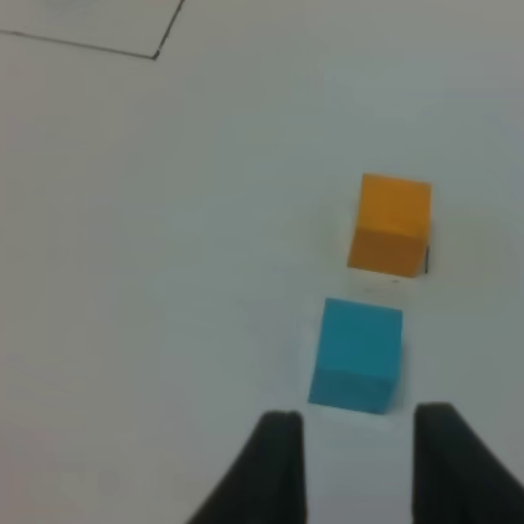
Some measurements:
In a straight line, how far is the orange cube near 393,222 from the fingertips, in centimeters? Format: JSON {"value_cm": 29.6}
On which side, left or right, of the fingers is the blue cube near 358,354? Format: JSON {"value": "right"}
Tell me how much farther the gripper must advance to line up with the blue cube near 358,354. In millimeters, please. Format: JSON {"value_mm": 215}
